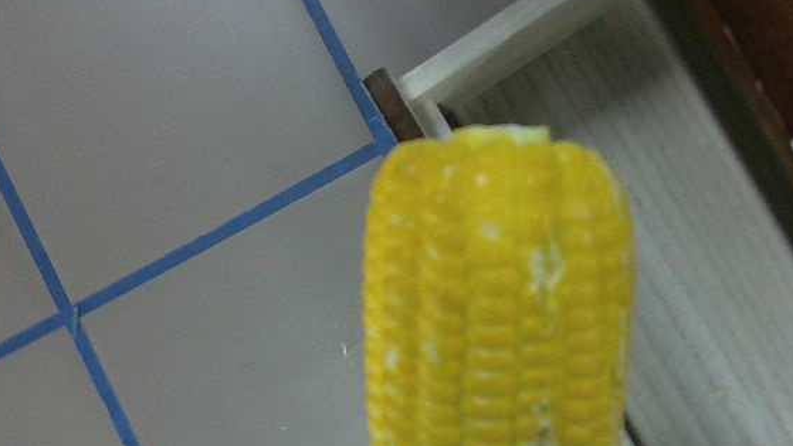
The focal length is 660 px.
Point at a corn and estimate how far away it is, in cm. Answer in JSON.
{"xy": [498, 240], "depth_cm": 9.9}
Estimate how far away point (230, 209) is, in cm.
43.3
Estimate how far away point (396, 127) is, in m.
0.231
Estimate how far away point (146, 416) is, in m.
0.438
